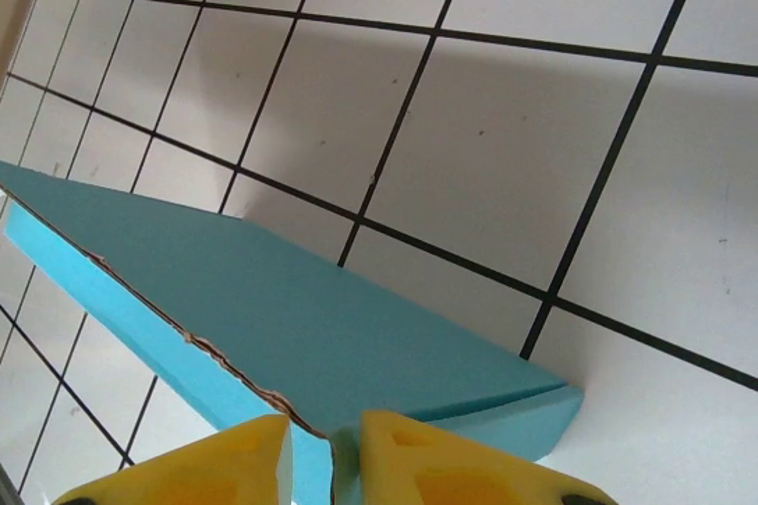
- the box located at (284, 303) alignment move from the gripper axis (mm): left: 11 / down: 24
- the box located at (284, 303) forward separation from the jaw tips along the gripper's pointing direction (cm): 8.0
